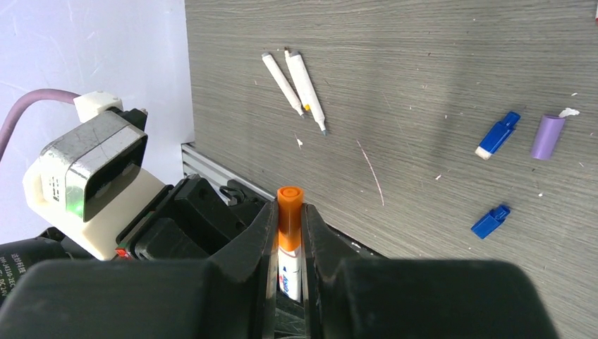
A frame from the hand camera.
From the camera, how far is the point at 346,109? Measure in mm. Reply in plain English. The depth of the point at 346,109 is 348mm.
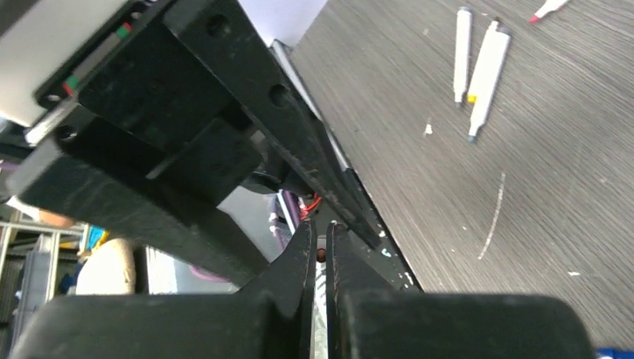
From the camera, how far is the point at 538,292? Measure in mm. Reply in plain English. The depth of the point at 538,292 is 283mm.
